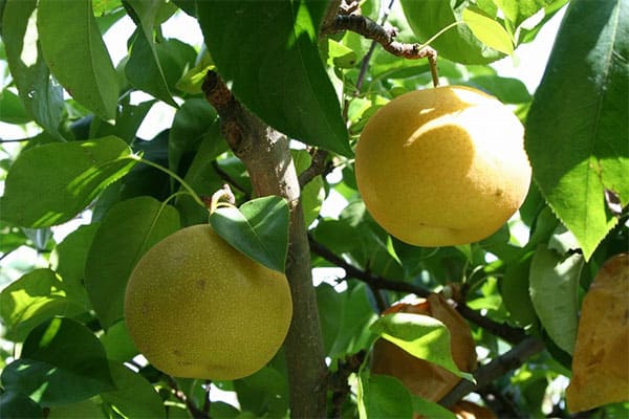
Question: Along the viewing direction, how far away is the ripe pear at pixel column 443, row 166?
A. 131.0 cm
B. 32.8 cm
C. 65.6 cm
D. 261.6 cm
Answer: C

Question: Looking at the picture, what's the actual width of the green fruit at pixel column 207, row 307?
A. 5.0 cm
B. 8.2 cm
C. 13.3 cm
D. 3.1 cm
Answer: B

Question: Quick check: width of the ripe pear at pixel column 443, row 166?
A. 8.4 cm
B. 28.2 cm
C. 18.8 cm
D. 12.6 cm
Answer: A

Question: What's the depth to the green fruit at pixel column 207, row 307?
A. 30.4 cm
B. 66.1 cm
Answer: B

